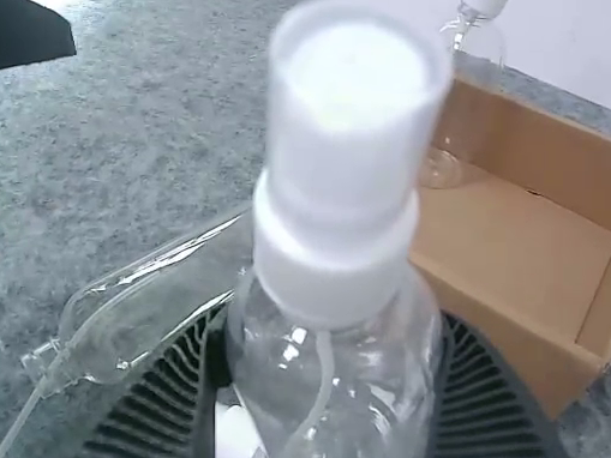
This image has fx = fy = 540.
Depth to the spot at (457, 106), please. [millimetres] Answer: about 296 millimetres
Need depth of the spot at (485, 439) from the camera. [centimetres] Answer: about 8.5 centimetres
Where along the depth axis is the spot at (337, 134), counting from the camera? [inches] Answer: about 2.4 inches
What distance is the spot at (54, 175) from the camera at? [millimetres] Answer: about 303 millimetres
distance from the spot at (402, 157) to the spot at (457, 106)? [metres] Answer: about 0.248 metres
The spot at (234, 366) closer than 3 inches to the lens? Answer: no
